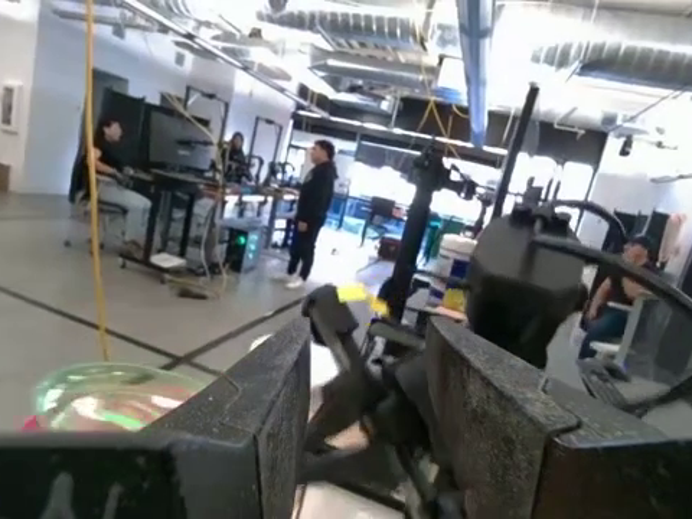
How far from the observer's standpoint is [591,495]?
0.05m

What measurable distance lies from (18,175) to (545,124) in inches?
233.78

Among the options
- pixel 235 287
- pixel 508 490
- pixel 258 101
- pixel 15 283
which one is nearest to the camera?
pixel 508 490

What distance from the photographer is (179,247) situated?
14.423 feet

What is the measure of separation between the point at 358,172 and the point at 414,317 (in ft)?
14.08

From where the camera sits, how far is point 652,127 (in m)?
5.11

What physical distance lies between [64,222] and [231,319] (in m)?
2.74

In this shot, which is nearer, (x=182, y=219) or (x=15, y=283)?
(x=15, y=283)

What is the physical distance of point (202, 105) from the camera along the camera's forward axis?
497.5cm

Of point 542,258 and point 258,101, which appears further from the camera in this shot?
point 258,101

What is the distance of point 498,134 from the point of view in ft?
16.90

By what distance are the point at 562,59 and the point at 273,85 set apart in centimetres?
291.1

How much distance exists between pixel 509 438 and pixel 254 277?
15.491 ft

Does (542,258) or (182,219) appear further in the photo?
(182,219)

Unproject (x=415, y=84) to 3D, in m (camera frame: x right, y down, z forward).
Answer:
(0.755, -1.908, 5.123)

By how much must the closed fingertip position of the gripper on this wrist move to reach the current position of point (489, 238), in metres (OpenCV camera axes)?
(0.081, -0.033, 0.176)

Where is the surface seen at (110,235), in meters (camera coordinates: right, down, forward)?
(-2.320, -0.234, 4.484)

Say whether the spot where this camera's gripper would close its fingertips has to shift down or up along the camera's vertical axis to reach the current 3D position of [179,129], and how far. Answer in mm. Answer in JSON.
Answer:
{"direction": "up", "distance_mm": 1195}

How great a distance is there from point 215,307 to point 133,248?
1.23 meters

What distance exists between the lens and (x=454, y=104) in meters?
5.27

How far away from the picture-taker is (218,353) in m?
2.95

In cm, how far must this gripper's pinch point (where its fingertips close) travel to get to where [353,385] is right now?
18.8

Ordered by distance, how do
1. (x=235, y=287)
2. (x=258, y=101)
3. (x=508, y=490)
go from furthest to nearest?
(x=258, y=101), (x=235, y=287), (x=508, y=490)

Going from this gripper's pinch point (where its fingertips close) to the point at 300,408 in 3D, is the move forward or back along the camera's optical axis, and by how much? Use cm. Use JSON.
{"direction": "back", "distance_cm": 2.2}

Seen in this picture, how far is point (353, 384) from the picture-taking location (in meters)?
0.29

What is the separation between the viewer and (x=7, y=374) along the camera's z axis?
2164mm

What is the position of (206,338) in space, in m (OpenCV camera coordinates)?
(-0.942, 0.530, 3.110)
